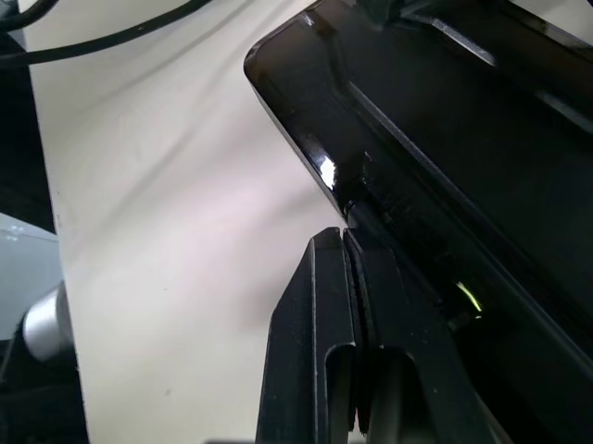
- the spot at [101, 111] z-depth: 194 mm
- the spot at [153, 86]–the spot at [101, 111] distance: 33 mm
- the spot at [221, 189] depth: 149 mm
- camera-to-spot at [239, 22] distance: 187 mm
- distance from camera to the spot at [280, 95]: 117 mm
